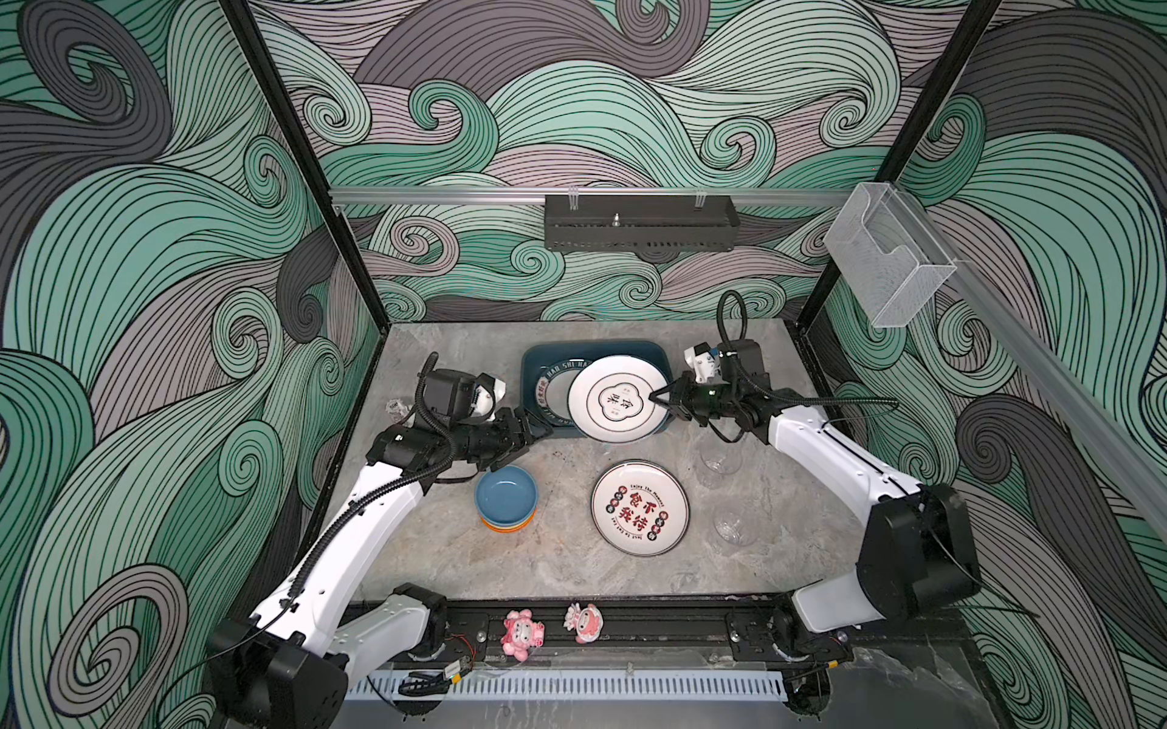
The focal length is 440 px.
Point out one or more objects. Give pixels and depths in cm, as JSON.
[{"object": "pink white small figure", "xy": [587, 622], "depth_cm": 73.4}, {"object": "white slotted cable duct", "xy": [599, 684], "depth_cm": 71.0}, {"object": "pink plush pig figure", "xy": [521, 634], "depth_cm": 72.0}, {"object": "orange shallow bowl", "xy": [506, 530], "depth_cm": 81.1}, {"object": "clear plastic cup", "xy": [732, 527], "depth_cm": 87.3}]
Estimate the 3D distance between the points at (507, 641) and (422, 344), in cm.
76.3
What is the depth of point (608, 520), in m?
0.878
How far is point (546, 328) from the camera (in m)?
1.245
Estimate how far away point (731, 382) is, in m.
0.706
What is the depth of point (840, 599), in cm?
55.8
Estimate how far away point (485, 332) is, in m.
1.232
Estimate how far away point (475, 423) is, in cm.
65.0
